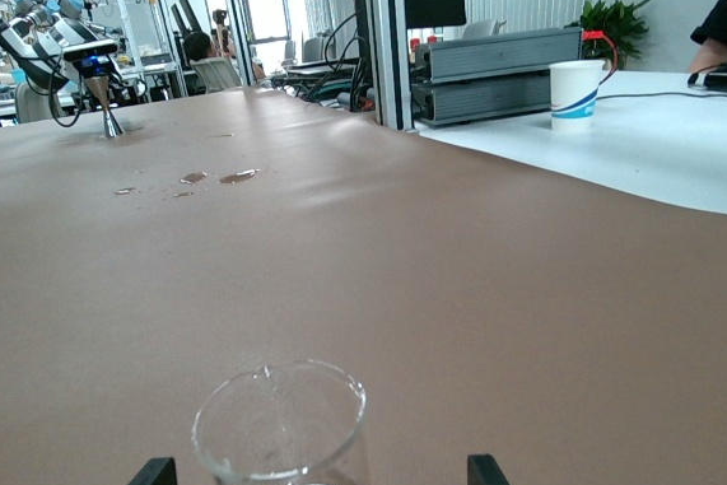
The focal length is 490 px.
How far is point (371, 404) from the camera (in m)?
0.221
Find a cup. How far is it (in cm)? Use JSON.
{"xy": [279, 439], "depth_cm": 20.0}
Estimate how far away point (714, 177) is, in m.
0.454
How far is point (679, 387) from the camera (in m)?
0.207
